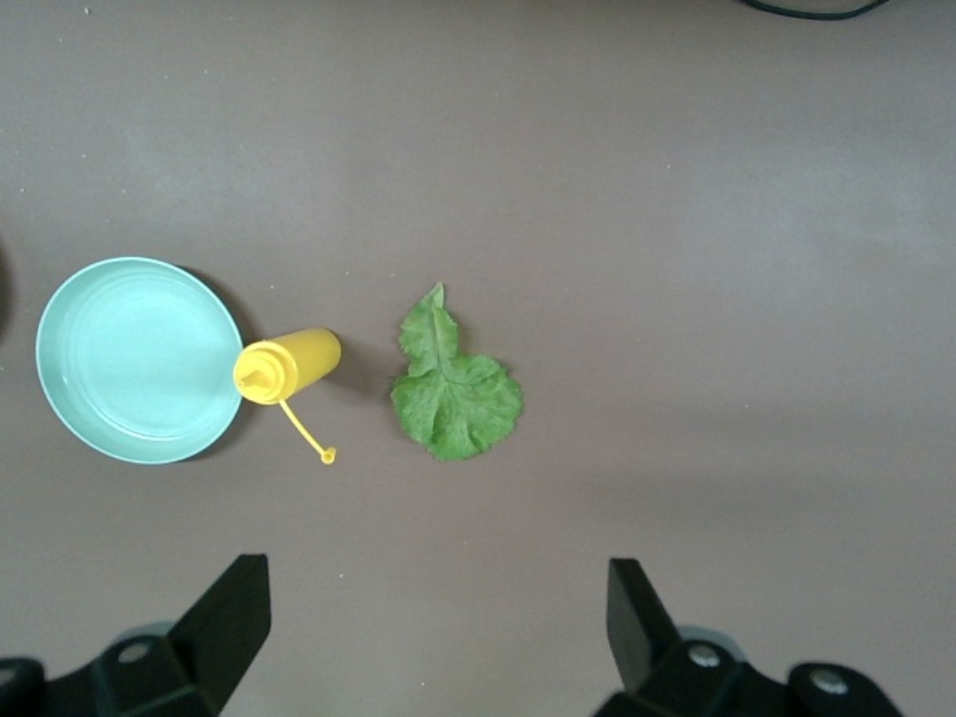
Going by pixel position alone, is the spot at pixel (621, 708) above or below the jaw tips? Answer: Below.
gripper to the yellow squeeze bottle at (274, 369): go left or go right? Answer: Left.
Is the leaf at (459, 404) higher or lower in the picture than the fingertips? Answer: Higher.
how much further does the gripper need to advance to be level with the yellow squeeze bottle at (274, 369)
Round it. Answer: 26 cm.
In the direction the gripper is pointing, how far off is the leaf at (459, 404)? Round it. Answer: 40 cm.
